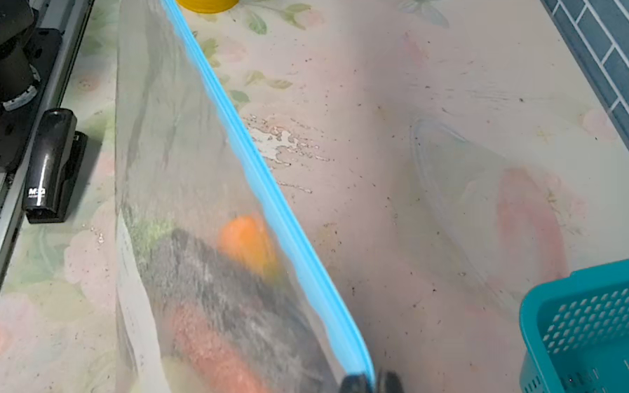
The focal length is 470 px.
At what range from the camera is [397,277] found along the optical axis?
48.5cm

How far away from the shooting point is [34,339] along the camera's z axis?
437mm

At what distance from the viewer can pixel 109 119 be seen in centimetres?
55.7

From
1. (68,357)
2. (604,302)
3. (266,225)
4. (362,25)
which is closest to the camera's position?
(266,225)

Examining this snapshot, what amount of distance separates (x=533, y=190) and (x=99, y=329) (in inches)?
18.51

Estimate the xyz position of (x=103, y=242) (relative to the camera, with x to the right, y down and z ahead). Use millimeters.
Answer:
(-197, 37, 485)

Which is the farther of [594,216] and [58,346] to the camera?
[594,216]

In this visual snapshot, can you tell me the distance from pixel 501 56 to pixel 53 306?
0.620 meters

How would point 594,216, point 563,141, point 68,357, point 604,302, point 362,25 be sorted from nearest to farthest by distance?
1. point 604,302
2. point 68,357
3. point 594,216
4. point 563,141
5. point 362,25

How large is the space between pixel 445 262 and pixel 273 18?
403mm

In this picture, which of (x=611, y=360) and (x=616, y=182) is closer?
(x=611, y=360)

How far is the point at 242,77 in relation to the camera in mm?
608

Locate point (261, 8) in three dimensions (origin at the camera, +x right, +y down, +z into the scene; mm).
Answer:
(-75, -261, 682)

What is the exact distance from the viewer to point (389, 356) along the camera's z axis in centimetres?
44.5

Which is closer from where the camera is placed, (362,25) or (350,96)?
(350,96)

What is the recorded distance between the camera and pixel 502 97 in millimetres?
628

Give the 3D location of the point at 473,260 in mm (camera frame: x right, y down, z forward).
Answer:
(170, 61, 498)

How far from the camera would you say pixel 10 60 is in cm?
50.6

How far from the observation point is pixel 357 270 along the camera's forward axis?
0.484 metres

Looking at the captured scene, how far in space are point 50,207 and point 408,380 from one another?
0.357m

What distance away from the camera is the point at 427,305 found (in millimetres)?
472

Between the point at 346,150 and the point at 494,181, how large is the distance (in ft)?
0.590

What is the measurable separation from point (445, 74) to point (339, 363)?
608 mm
